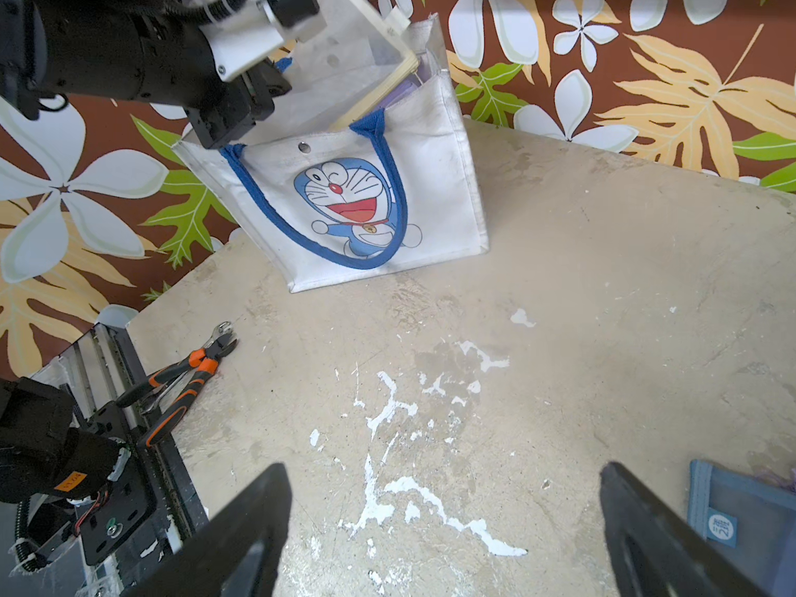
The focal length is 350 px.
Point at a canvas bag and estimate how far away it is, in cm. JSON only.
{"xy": [394, 166], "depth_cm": 36.5}
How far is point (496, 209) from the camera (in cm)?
55.0
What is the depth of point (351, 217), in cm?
46.0
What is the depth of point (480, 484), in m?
0.334
